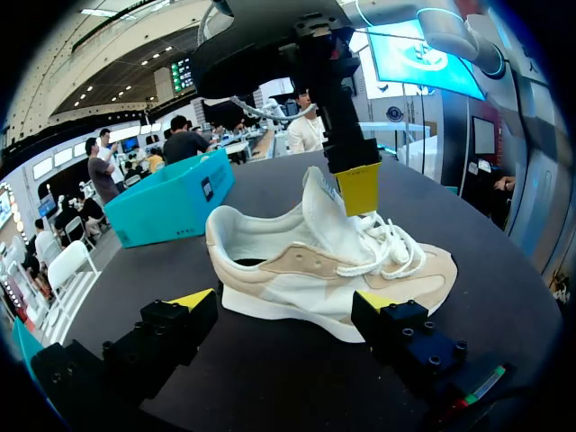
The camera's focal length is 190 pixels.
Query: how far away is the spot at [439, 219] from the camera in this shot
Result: 11.5 in.
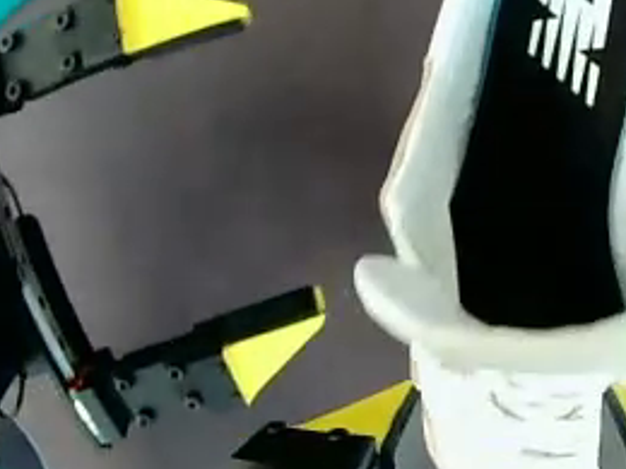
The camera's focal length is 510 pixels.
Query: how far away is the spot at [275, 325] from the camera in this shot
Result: 6.0 in.
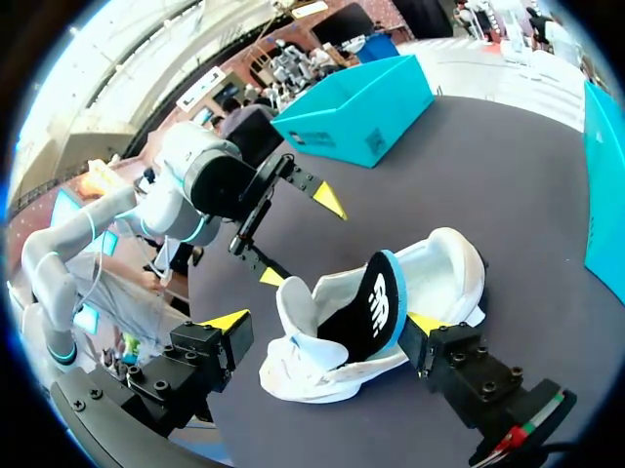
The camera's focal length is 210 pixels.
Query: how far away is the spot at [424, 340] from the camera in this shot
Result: 3.0 in.
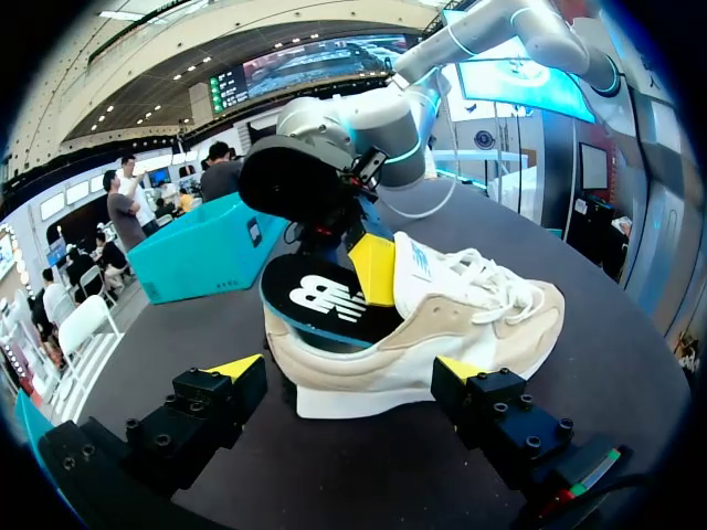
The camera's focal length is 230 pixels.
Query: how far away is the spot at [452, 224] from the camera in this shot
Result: 19.1 in.
